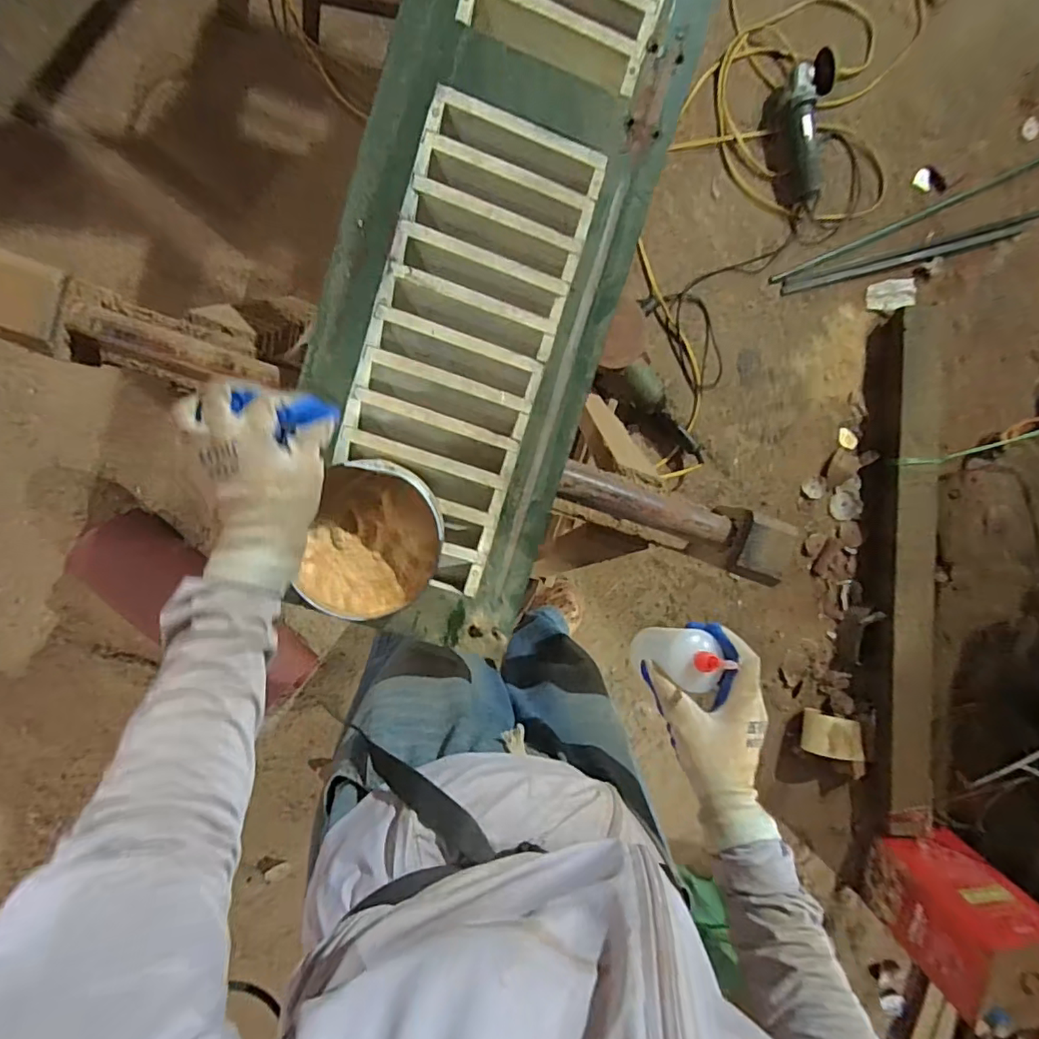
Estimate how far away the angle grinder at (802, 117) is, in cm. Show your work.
Edges: (825, 46), (804, 206)
Physical size ≈ 37.3 cm
Size in pixels = sqrt((825 - 804)^2 + (206 - 46)^2) = 161 px
Focal length ≈ 530 px
Depth = focal length * physical size / size in pixels = 530 * 37.3 / 161 = 122.8 cm
